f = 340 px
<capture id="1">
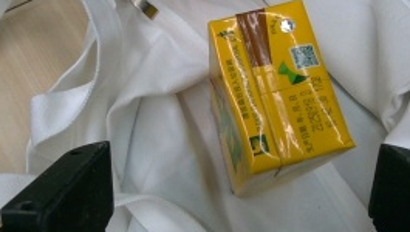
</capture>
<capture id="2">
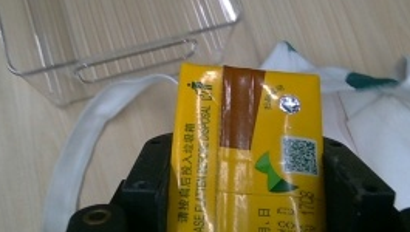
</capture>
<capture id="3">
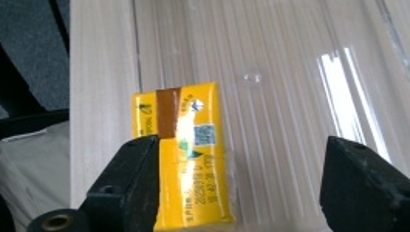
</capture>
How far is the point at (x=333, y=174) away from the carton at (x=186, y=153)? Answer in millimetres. Roughly 66 mm.
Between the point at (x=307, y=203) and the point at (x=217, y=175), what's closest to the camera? The point at (x=217, y=175).
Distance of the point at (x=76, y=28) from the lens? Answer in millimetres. Roughly 315 mm.
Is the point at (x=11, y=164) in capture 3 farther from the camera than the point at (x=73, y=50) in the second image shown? Yes.
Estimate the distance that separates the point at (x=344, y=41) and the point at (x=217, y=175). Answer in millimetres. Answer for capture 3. Roughly 207 mm.
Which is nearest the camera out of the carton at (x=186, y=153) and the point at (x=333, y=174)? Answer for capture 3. The point at (x=333, y=174).
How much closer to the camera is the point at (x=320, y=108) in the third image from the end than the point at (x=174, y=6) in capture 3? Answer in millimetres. 196 mm.
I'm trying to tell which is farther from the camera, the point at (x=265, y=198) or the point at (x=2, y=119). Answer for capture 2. The point at (x=2, y=119).
